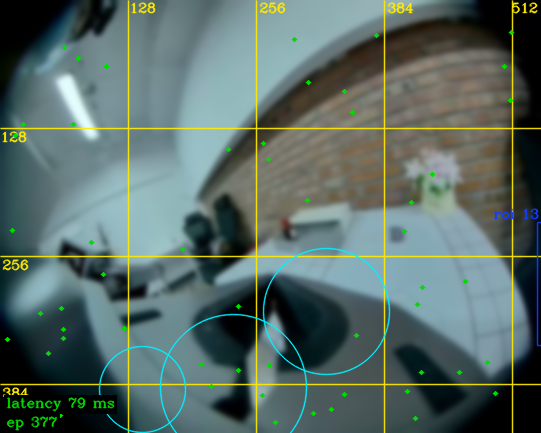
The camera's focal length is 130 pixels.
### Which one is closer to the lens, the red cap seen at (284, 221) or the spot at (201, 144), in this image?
the red cap seen at (284, 221)

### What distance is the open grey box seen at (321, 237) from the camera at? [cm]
46.7 centimetres

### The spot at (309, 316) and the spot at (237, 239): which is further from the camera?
the spot at (237, 239)

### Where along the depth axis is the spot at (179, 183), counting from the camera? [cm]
240.2 centimetres

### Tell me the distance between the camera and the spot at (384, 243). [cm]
27.9 centimetres

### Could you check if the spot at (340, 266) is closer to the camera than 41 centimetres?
yep

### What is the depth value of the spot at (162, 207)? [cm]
214.8 centimetres

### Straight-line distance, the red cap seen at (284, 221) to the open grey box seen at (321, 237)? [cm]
16.0 centimetres

